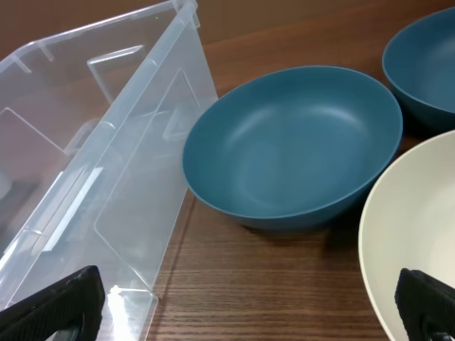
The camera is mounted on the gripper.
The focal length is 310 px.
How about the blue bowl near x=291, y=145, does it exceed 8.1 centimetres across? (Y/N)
Y
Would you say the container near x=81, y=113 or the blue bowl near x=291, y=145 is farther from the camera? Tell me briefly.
The container.
